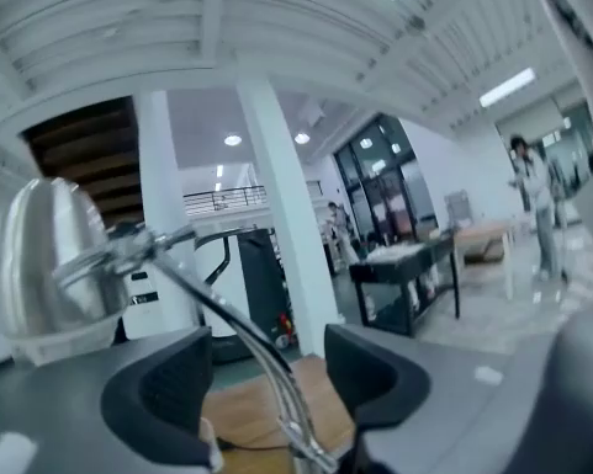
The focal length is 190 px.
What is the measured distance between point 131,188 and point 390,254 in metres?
2.649

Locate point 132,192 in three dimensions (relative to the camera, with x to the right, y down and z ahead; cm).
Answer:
(-192.6, -54.1, 166.1)

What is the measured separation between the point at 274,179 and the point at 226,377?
4.590ft

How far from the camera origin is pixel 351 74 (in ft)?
5.912

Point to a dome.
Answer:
(53, 271)

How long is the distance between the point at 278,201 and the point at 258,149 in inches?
17.42

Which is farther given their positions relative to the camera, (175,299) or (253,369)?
(253,369)

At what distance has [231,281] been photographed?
1.289 metres

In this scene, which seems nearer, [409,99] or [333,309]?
[333,309]

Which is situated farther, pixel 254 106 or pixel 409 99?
pixel 409 99

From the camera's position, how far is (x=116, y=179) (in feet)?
4.653

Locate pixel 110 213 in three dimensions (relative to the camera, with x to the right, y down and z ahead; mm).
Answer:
(-2314, -300, 1631)

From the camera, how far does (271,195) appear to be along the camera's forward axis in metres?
1.197

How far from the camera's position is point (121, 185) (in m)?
1.447

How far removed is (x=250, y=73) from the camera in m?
1.181

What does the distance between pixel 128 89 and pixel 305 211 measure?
5.380 ft

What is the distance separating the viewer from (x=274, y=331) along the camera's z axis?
1.339m

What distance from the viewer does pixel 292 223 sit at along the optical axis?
1.100 metres
